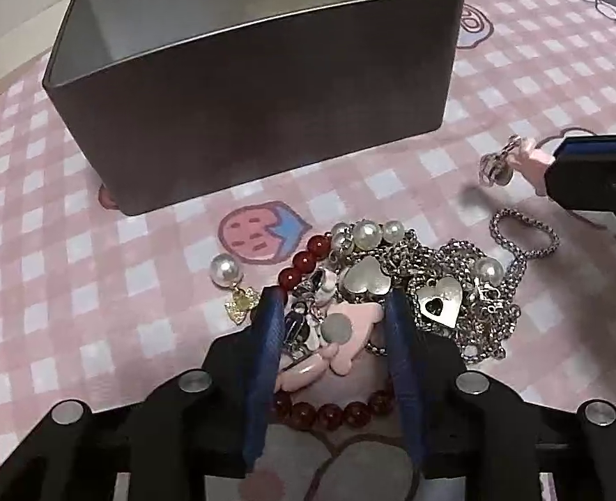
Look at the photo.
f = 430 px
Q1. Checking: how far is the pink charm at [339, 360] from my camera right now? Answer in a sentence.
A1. The pink charm at [339, 360] lies at roughly 124 mm from the camera.

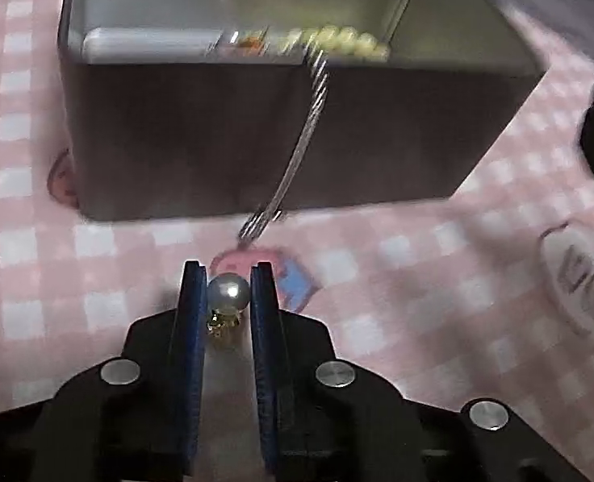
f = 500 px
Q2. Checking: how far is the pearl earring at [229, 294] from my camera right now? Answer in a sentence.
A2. The pearl earring at [229, 294] lies at roughly 128 mm from the camera.

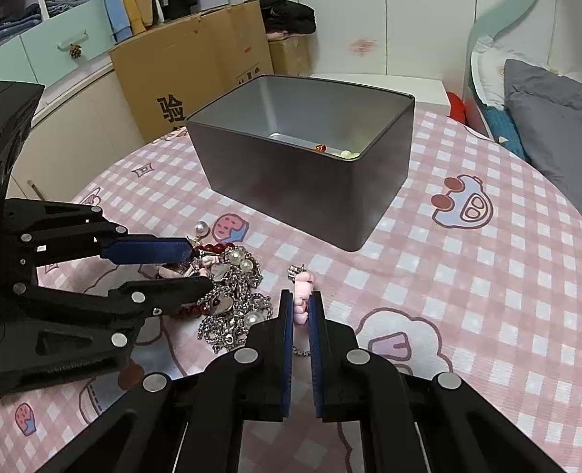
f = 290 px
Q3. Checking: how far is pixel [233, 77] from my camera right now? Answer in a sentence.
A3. Pixel [233, 77] lies at roughly 738 mm from the camera.

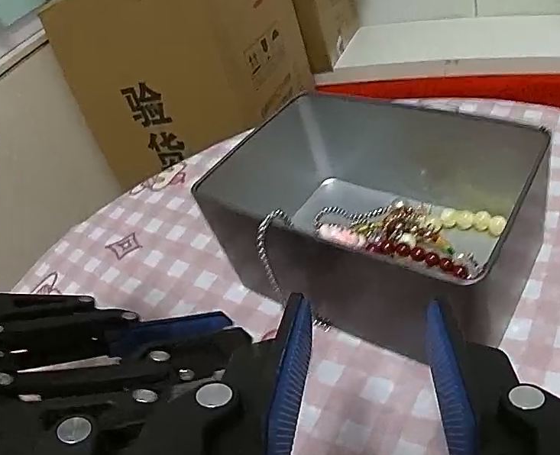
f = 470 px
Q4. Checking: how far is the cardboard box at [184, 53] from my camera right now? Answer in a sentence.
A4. The cardboard box at [184, 53] lies at roughly 794 mm from the camera.

